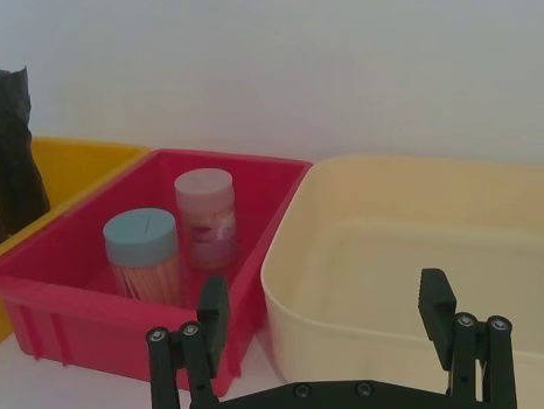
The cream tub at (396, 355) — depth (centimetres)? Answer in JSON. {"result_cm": 22.7}
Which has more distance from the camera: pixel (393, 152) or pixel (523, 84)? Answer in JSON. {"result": "pixel (393, 152)"}
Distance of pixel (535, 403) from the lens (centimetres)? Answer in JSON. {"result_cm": 22.9}
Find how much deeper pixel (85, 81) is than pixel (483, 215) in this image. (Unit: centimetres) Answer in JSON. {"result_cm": 12.8}
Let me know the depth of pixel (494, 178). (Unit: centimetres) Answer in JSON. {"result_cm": 40.6}
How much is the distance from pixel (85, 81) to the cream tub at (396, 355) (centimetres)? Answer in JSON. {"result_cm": 48.4}
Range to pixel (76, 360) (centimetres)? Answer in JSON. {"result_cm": 32.3}
